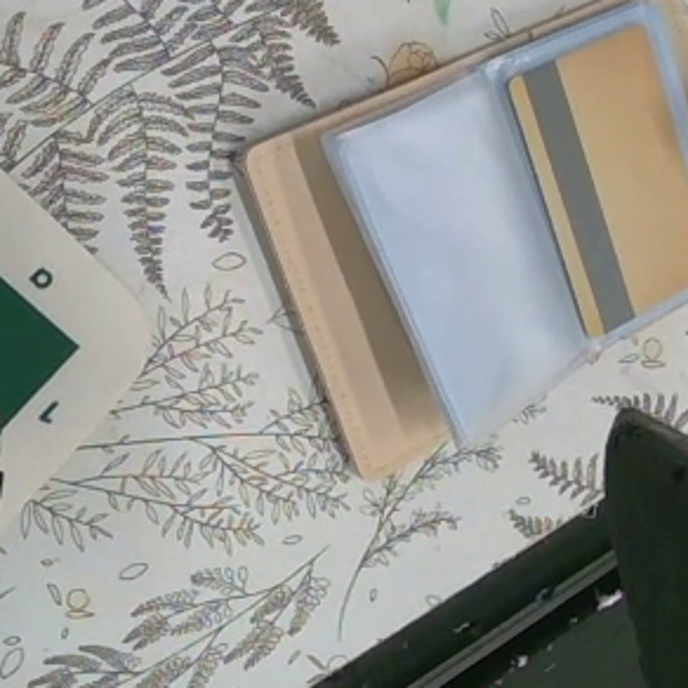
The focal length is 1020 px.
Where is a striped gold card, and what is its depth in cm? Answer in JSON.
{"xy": [592, 102], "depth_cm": 30.7}
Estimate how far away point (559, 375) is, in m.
0.307
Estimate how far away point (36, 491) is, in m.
0.266
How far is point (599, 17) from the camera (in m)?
0.307
